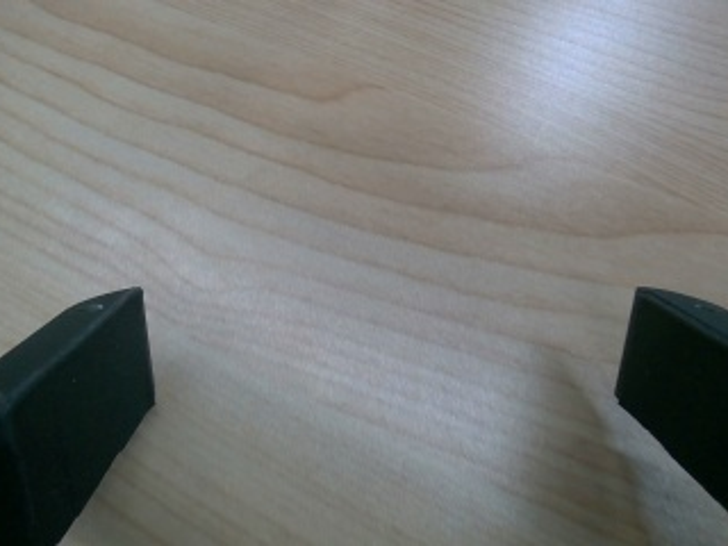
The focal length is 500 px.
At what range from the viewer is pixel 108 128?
0.125 metres

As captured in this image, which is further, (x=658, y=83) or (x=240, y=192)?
(x=658, y=83)

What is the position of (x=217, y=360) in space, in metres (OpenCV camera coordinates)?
(-0.030, 0.018, 0.101)

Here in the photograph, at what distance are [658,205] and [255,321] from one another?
105 mm

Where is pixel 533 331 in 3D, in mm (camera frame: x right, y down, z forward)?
(37, 13, 110)

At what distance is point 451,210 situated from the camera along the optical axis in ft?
0.402

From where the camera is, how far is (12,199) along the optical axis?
114 millimetres

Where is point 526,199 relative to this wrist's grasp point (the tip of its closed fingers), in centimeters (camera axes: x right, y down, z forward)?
(3.7, -2.5, 1.3)

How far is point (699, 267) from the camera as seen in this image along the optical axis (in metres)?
0.121

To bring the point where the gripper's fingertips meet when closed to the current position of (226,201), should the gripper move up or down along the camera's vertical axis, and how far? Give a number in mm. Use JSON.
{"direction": "up", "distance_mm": 24}

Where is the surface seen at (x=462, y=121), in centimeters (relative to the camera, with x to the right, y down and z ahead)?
(2.7, -4.1, 13.6)

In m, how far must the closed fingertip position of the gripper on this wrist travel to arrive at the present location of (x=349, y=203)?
0.026

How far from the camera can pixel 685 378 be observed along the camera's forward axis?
2.95 inches

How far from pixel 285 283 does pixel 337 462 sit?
40 mm

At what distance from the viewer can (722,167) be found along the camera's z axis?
0.448 feet

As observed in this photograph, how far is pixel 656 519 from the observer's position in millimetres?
95

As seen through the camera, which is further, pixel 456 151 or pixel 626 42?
pixel 626 42

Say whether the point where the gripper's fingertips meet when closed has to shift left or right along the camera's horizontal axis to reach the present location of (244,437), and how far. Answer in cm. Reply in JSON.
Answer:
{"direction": "left", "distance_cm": 2.7}

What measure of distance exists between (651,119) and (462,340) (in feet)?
0.297

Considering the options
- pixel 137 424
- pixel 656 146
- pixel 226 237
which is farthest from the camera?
pixel 656 146

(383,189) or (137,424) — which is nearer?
(137,424)

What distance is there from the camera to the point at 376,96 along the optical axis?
0.451ft

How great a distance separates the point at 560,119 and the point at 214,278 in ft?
0.337

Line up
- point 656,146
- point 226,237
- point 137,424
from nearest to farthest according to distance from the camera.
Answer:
point 137,424, point 226,237, point 656,146

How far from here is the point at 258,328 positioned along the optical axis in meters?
0.105

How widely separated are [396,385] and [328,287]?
2.6 cm

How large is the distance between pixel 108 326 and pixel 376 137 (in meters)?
0.085
